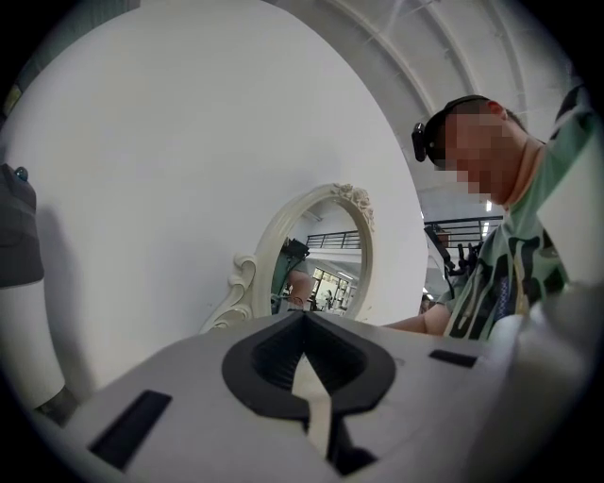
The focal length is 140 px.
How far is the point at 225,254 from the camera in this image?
12.85 inches

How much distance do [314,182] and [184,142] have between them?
0.419 m

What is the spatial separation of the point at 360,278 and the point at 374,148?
0.820 m

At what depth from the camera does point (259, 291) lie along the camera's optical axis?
0.333 meters

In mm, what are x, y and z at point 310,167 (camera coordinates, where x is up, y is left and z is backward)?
(266, -26, -475)

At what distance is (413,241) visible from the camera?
1106 millimetres

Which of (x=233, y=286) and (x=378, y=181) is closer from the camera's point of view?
(x=233, y=286)

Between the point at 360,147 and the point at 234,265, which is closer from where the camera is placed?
the point at 234,265

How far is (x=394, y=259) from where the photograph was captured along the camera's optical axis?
82.8 cm

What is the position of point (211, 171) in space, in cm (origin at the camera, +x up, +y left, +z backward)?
(18.1, 23.3, -30.7)

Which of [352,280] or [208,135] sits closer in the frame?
[208,135]

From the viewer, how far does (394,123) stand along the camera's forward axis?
296.7 cm

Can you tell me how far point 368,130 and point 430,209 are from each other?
5.578m

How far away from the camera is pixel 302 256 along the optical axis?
18.09 inches

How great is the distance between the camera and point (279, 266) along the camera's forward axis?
40.9 centimetres

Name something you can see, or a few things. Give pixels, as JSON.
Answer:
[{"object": "mirror", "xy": [320, 260]}]

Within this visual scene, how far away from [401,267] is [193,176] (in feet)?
3.962

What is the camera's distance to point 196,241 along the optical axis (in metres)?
0.292
